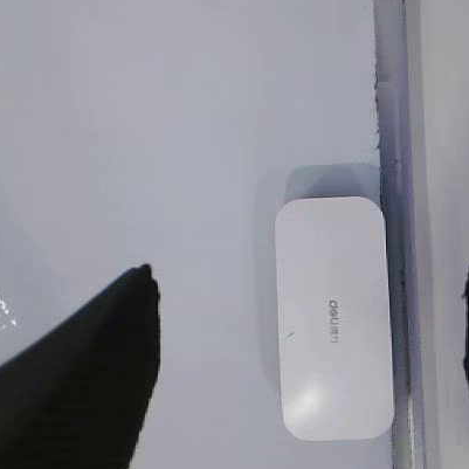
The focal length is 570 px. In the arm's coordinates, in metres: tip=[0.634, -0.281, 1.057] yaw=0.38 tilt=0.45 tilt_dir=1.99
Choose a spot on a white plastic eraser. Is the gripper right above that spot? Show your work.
White plastic eraser: at (332, 275)
Spot straight below the gripper: (310, 231)
Offset right in the image ≈ 0.012 m
Offset up in the image ≈ -0.025 m
Image right, in the arm's axes = (cos(yaw), sin(yaw)) = (cos(0.38), sin(0.38)) = (0.929, 0.371)
Image up, in the arm's axes = (-sin(yaw), cos(yaw)) = (-0.371, 0.929)
Move = offset right * image right + offset up * image up = 0.012 * (0.929, 0.371) + (-0.025) * (-0.371, 0.929) = (0.020, -0.019) m
Goal = tip + move = (0.634, -0.281) + (0.020, -0.019) = (0.654, -0.300) m
Length of the move = sqrt(0.020^2 + (-0.019)^2) = 0.028 m
Lined up (within 0.02 m)? 0.028 >= 0.02, so no
